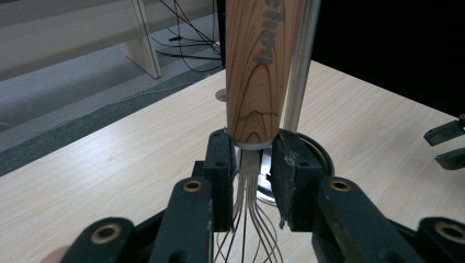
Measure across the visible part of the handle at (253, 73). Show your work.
Real size ~ 2.1 cm
Endpoints: (226, 73), (289, 75)
Size in the image = sqrt((289 - 226)**2 + (75 - 73)**2) = 63 px
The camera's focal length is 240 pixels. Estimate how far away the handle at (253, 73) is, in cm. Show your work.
Depth = focal length * real size / size in the image = 240 * 2.1 / 63 = 8.0 cm
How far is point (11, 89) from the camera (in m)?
1.560
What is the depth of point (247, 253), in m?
0.276
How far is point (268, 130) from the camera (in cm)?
9.0
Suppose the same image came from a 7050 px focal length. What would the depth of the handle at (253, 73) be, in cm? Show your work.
Depth = focal length * real size / size in the image = 7050 * 2.1 / 63 = 235.0 cm
